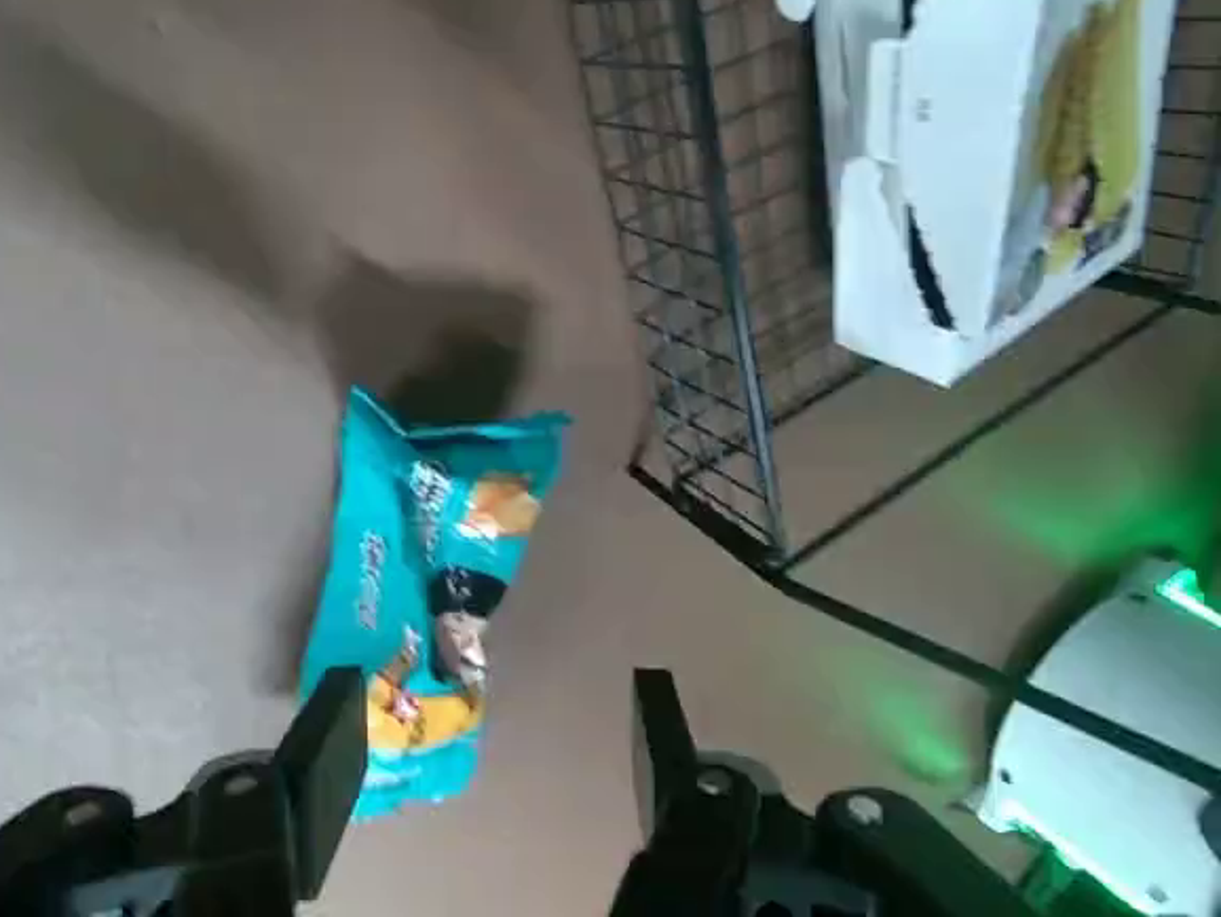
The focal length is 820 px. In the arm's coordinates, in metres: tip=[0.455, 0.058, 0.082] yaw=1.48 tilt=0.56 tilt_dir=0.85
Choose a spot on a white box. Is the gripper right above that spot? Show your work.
White box: pixel (989, 115)
Spot straight below the gripper: (433, 589)
Offset right in the picture ≈ 0.127 m
Offset up in the picture ≈ 0.099 m
Picture right, in the arm's axes = (cos(yaw), sin(yaw)) = (cos(1.48), sin(1.48)) = (0.091, 0.996)
Picture up, in the arm's axes = (-sin(yaw), cos(yaw)) = (-0.996, 0.091)
Move = offset right × picture right + offset up × picture up = 0.127 × (0.091, 0.996) + 0.099 × (-0.996, 0.091) = (-0.087, 0.136) m
Goal = tip + move = (0.455, 0.058) + (-0.087, 0.136) = (0.368, 0.194) m
Distance to move = √((-0.087)² + 0.136²) = 0.161 m
Lined up (within 0.02 m)? 0.161 ≥ 0.02, so no
